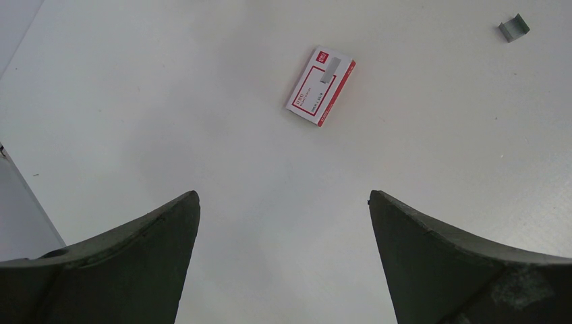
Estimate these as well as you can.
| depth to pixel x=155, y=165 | 35.3 centimetres |
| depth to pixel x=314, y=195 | 28.3 centimetres |
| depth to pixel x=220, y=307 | 31.3 centimetres |
